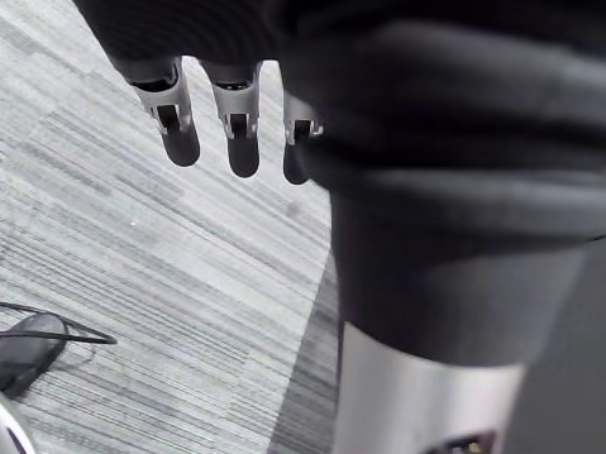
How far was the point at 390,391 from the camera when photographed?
62mm

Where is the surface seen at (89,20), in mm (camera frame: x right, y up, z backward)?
(-45, 43, -76)

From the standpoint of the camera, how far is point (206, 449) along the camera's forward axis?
22.91 inches

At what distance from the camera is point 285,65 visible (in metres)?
0.062

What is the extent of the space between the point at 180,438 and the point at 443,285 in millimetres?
626

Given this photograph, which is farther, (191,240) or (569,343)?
(191,240)

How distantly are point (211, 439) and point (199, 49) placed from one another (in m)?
0.638

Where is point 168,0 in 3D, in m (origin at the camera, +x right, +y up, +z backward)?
(-0.024, 0.041, -0.066)

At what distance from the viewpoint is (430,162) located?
0.055 metres

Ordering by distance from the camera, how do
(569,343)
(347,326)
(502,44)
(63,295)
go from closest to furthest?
(502,44) → (347,326) → (569,343) → (63,295)

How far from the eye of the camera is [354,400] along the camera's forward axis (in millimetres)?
67

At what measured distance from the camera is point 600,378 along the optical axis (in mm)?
338

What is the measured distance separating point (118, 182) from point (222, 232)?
0.645ft

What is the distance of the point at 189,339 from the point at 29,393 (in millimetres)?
216

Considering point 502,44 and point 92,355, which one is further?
point 92,355

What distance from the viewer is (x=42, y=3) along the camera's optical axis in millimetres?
607

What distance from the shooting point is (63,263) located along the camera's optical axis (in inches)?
21.04

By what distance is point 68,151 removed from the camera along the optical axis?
575 mm

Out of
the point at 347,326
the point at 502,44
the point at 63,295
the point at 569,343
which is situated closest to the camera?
the point at 502,44

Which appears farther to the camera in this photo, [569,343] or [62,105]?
[62,105]

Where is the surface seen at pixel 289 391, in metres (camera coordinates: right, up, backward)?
(-0.026, -0.293, -0.688)

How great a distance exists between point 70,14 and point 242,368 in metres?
0.685

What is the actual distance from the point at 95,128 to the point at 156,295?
0.296 meters
